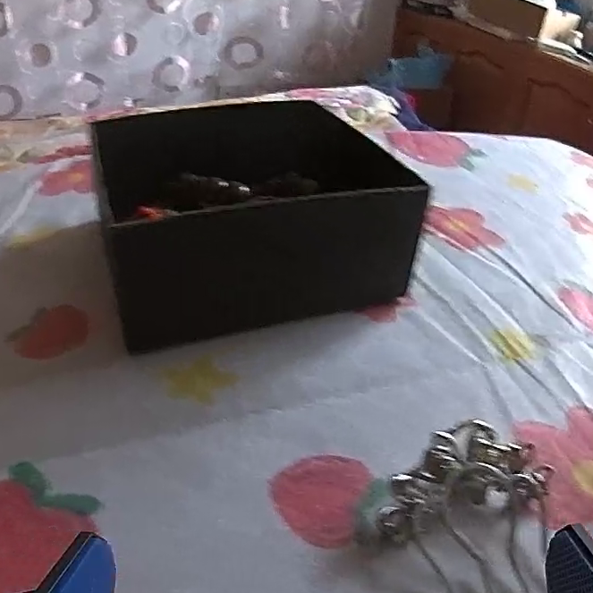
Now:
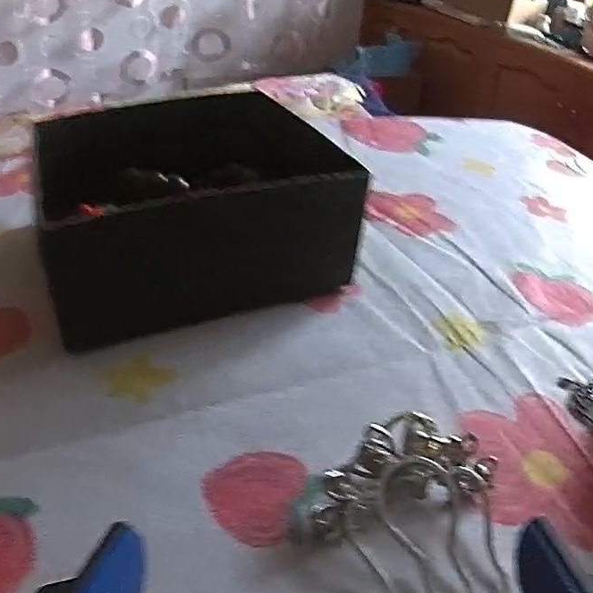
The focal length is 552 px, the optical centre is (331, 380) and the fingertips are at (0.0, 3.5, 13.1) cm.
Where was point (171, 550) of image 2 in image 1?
[239, 550]
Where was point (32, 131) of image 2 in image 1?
[88, 131]
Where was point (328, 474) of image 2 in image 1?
[396, 478]
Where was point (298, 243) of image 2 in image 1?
[359, 253]
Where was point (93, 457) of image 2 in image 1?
[156, 456]
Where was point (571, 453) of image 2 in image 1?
out of view
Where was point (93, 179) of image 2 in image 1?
[152, 182]
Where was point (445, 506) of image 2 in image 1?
[504, 512]
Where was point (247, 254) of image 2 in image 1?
[311, 262]
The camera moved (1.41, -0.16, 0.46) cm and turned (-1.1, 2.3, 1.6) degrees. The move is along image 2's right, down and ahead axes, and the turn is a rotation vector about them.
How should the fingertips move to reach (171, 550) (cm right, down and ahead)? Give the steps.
In image 1: (239, 550)
Lens distortion: too large to triangulate
Depth by eye ≈ 14.7 cm
Right of the camera ≈ -4.6 cm
Down from the camera ≈ 4.8 cm
Offset = (right, down, depth) - fingertips = (-4.6, 4.8, 14.7) - (0.0, 3.5, 13.1) = (-4.6, 1.3, 1.6) cm
Between the fingers? maybe
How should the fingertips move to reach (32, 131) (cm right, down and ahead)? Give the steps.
In image 1: (88, 131)
Lens distortion: too large to triangulate
Depth by eye ≈ 22.1 cm
Right of the camera ≈ -14.7 cm
Down from the camera ≈ -12.2 cm
Offset = (right, down, depth) - fingertips = (-14.7, -12.2, 22.1) - (0.0, 3.5, 13.1) = (-14.7, -15.7, 9.0) cm
Between the fingers? no
